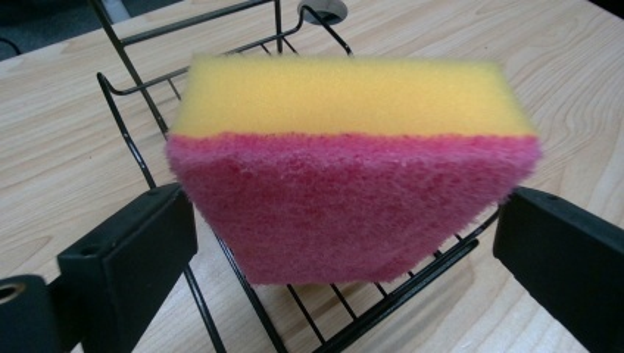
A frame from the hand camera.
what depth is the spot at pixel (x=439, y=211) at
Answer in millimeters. roughly 74 mm
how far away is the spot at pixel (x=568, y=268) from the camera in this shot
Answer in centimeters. roughly 6.9 cm
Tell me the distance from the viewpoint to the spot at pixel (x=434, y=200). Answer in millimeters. roughly 69 mm
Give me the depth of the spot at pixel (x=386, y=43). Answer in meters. roughly 0.291 m
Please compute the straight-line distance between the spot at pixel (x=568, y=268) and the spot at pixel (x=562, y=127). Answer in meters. roughly 0.240 m
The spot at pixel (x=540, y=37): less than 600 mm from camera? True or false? true
